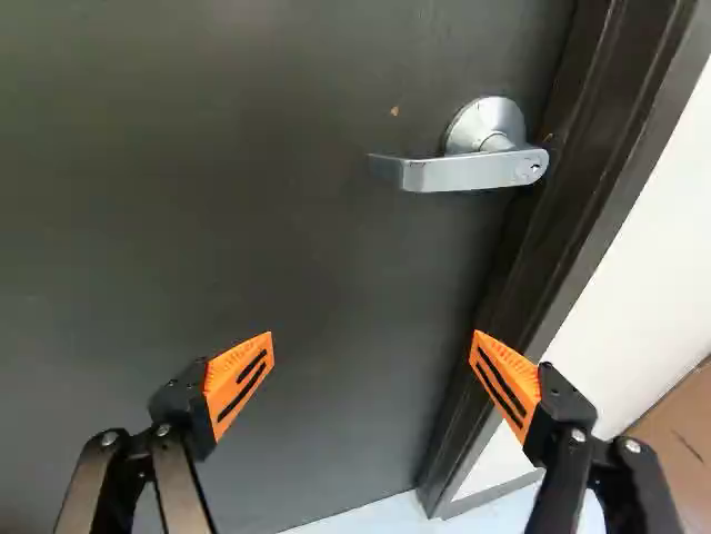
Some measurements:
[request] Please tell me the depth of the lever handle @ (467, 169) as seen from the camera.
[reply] 19.4 centimeters or so.
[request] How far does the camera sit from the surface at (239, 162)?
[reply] 21.7 centimeters, roughly.
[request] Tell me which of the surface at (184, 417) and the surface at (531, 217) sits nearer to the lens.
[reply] It looks like the surface at (184, 417) is nearer.
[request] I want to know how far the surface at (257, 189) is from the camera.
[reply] Roughly 23.1 centimeters.
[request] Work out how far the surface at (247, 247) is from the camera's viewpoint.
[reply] The camera is 25.6 centimeters from the surface at (247, 247).
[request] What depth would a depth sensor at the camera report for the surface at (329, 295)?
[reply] Close to 31.1 centimeters.
